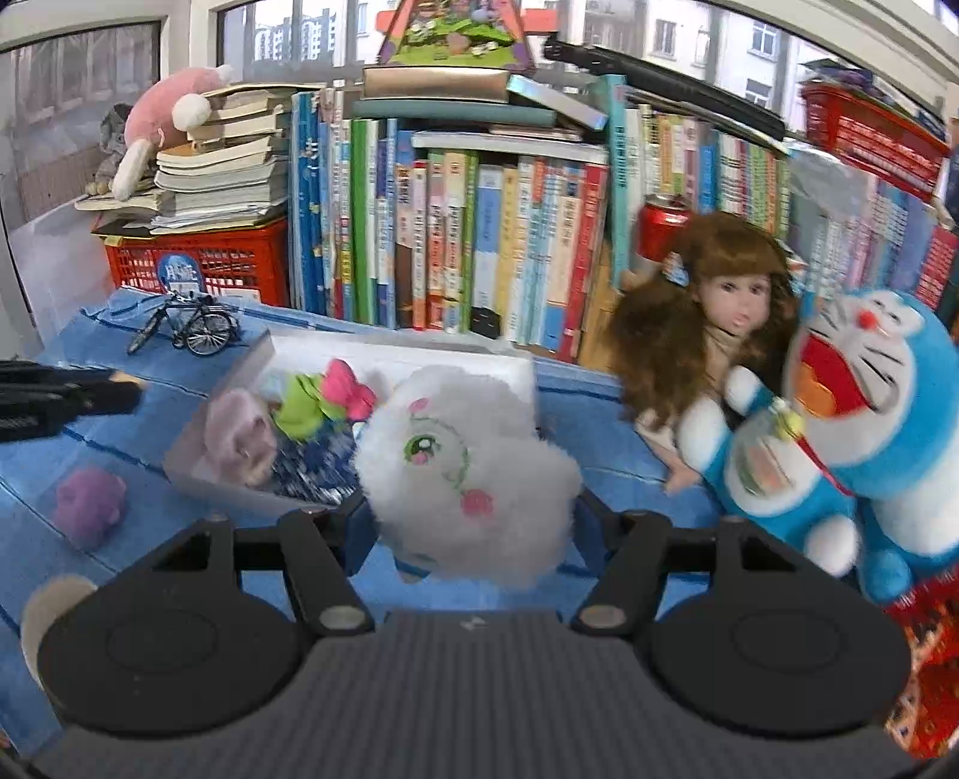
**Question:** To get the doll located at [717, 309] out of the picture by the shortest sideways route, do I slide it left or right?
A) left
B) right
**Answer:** B)

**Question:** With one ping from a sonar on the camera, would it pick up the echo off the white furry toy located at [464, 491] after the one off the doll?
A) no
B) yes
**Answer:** A)

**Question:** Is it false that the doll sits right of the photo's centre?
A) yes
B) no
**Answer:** B)

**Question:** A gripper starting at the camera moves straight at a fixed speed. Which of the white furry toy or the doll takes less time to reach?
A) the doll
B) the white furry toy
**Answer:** B)

